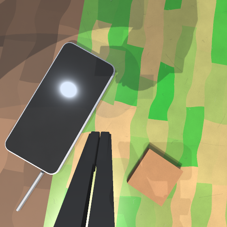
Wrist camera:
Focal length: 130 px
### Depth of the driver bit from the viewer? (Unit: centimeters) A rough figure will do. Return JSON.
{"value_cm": 16}

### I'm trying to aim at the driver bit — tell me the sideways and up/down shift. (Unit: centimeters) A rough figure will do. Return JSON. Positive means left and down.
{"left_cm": 9, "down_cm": 10}

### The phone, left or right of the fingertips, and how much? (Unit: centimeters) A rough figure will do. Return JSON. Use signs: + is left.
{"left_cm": 6}

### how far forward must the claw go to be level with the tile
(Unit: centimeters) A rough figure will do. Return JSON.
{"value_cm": 2}

